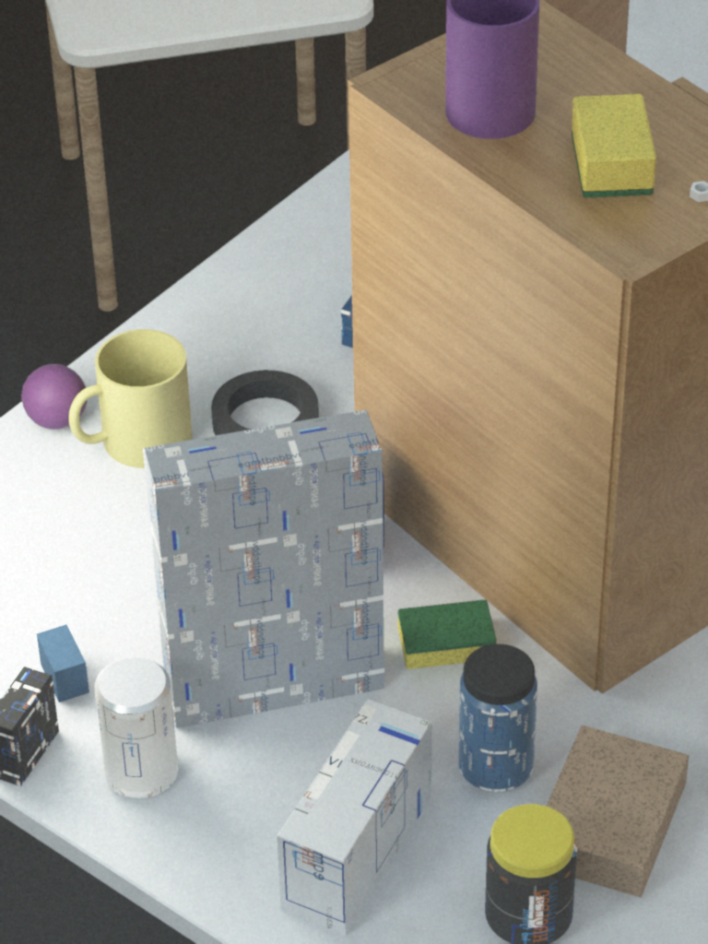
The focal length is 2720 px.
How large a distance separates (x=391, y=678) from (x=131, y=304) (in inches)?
62.71

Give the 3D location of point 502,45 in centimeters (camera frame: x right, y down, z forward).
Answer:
(12.3, -35.3, 225.0)

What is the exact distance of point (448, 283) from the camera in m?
2.391

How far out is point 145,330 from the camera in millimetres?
2729

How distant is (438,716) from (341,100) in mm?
2062

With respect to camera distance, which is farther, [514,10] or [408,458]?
[408,458]

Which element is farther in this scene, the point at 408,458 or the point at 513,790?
the point at 408,458

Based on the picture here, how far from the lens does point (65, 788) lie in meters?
2.436

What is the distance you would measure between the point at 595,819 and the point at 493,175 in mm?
560

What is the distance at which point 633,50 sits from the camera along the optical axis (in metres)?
3.257

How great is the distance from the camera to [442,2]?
15.025 feet

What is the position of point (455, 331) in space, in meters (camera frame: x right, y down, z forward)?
(0.091, -0.125, 2.418)

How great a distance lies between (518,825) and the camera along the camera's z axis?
2.259 metres

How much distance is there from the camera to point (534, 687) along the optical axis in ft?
7.757

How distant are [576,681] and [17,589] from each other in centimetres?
54.5

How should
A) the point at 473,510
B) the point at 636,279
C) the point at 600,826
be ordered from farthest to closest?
the point at 473,510
the point at 600,826
the point at 636,279

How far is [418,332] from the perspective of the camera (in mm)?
2471
